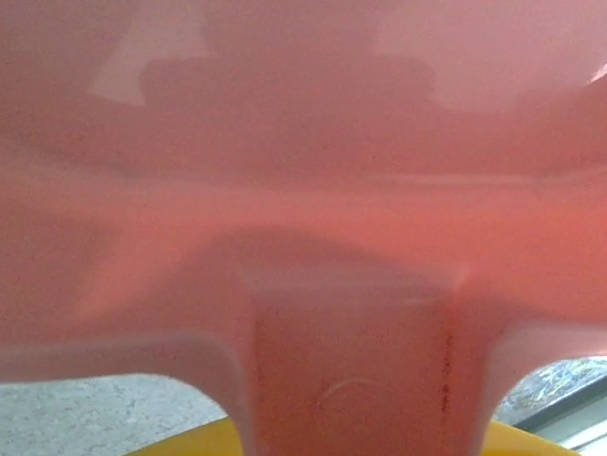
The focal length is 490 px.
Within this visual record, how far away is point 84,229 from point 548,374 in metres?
0.163

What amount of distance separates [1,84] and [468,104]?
0.069 meters

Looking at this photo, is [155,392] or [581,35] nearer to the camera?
[581,35]

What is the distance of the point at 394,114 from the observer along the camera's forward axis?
75mm

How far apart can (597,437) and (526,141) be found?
0.666 ft

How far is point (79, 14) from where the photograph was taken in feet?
0.238

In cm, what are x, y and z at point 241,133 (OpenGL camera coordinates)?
(-0.9, 1.4, -7.6)

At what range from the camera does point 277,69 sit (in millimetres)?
74

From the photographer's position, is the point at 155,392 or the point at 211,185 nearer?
the point at 211,185

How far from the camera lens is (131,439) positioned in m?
0.180

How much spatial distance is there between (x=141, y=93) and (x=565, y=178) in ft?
0.214

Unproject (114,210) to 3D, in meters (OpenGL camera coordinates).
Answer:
(-0.026, 0.002, -0.071)

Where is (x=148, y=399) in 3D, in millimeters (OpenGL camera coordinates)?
(-50, -56, -162)

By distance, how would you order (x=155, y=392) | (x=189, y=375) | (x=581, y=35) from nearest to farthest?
(x=189, y=375) < (x=581, y=35) < (x=155, y=392)

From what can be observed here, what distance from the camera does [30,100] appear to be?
0.250 feet

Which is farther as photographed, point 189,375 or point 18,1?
point 18,1

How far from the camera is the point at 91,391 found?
158 mm

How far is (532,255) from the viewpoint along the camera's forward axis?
0.058 m

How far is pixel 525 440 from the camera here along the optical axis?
0.068 m

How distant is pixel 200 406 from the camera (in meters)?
0.167

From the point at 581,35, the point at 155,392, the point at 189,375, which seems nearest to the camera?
the point at 189,375
